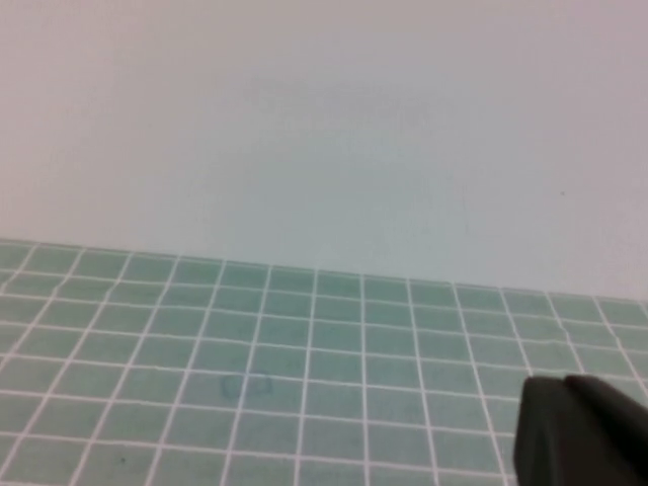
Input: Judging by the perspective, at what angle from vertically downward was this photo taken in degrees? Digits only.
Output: 60
